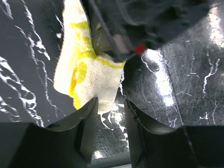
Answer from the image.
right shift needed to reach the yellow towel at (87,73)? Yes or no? No.
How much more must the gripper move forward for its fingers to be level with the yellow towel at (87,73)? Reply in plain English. The approach-axis offset between the TCP and the yellow towel at (87,73) is 2.1 cm.
